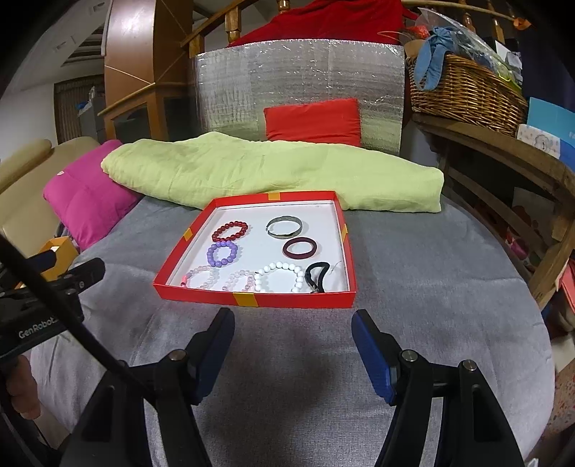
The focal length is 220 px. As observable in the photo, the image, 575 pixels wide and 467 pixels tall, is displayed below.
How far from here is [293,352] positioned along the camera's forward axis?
0.210 m

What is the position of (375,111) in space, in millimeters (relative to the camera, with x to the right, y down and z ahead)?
(365, -620, 767)

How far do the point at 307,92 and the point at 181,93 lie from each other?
62.2 cm

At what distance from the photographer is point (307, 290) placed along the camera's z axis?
27.4 centimetres

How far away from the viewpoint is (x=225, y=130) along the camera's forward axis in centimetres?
94.6

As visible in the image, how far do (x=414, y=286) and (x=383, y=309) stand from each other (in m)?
0.070

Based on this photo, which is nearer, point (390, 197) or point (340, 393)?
point (340, 393)

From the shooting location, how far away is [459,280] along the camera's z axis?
273mm

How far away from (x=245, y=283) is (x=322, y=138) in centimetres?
74.3

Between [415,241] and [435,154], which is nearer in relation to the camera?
[415,241]

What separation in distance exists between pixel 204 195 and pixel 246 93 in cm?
70.6

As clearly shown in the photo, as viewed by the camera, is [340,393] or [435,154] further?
[435,154]

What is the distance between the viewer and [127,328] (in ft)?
0.741

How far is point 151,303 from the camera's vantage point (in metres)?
0.266

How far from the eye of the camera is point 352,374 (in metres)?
0.185

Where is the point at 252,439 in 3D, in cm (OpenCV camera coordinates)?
(-3.4, 16.2, 13.9)

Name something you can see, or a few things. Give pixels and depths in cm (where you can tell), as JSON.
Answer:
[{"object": "dark red ring", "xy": [300, 248]}, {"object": "black hair tie", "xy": [317, 276]}, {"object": "red tray", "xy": [251, 299], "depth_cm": 24.9}, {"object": "wicker basket", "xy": [463, 93]}, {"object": "metal bangle", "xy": [284, 227]}]

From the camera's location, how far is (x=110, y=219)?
449mm
